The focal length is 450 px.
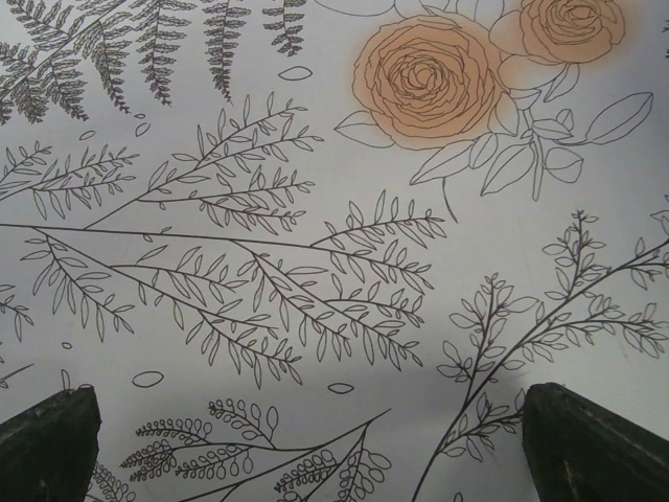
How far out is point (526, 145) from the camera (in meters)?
0.12

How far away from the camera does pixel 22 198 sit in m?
0.12

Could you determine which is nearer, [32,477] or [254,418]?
[32,477]

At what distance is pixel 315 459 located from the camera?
102 mm

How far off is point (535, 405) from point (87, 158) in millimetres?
128

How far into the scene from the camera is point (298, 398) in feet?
0.34

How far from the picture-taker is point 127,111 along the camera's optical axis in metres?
0.13

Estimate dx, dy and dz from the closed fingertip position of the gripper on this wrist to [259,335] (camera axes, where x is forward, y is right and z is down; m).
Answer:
(0.014, -0.013, -0.014)

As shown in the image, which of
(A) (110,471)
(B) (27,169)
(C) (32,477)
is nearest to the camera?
(C) (32,477)

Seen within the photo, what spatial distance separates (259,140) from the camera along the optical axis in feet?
0.40

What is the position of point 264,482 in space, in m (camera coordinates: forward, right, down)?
(0.101, -0.016, 0.052)

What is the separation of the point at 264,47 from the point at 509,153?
7.3cm

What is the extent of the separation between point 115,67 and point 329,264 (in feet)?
0.29

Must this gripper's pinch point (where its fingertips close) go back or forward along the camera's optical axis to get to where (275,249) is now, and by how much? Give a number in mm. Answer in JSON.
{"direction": "forward", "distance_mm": 19}

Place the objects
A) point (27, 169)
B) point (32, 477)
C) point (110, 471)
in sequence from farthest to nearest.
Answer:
1. point (27, 169)
2. point (110, 471)
3. point (32, 477)

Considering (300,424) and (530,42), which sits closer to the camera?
(300,424)

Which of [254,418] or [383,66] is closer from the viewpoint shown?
[254,418]

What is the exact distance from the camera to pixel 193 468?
102 mm

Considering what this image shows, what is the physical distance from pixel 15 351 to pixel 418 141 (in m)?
0.12

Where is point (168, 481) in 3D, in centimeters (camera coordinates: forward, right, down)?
(10.2, -3.9, 5.4)

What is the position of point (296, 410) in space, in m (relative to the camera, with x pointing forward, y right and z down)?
(0.104, -0.009, 0.037)

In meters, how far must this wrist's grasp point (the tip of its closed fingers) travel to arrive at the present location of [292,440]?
0.01

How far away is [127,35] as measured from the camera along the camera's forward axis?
132 mm

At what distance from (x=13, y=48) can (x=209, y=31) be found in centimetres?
6.5

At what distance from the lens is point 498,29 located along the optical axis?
12.6 centimetres

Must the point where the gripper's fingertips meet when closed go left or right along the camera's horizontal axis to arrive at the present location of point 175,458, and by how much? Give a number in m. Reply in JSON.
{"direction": "left", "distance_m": 0.032}

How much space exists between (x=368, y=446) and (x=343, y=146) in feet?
0.24
